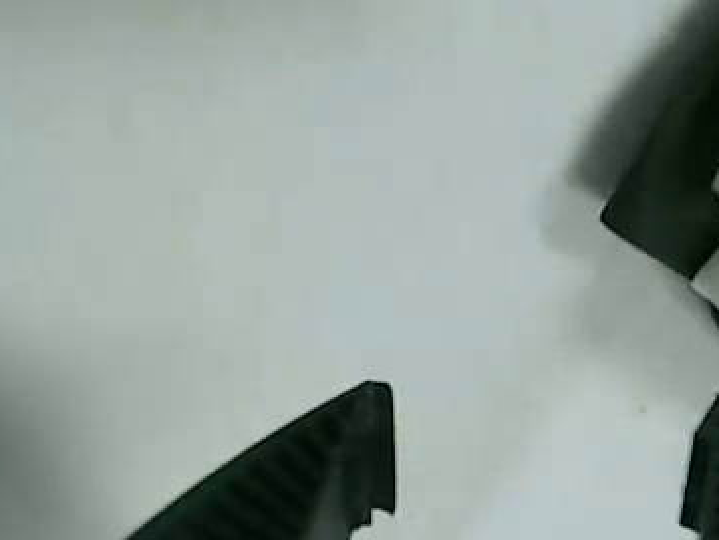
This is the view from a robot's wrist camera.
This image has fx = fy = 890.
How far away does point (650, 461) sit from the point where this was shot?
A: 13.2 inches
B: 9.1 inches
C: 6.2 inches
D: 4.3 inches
B
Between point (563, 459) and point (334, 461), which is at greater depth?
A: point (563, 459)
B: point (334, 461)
A
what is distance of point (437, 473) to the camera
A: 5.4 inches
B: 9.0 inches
B
